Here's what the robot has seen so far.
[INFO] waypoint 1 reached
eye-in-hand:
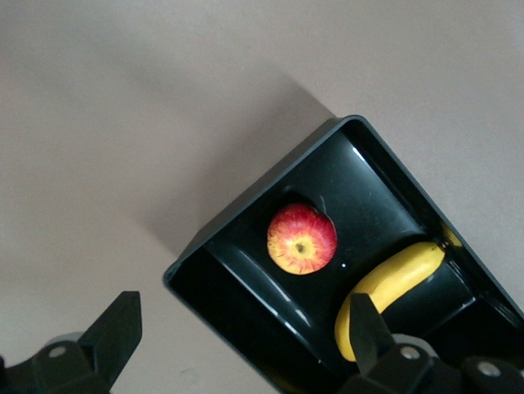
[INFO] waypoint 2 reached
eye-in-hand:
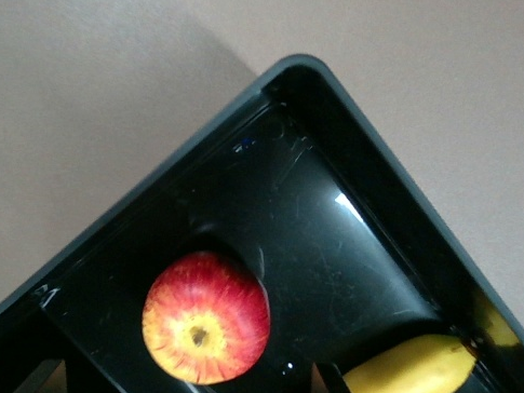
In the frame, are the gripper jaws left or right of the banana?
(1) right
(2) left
(2)
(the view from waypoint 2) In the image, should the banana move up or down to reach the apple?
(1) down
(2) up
(2)
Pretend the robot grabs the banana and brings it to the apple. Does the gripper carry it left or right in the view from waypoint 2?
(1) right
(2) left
(2)
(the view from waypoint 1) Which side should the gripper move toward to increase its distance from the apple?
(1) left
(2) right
(1)
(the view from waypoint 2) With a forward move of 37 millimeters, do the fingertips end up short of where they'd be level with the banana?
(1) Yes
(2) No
(1)
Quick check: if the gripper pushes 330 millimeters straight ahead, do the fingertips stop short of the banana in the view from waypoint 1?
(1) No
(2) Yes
(1)
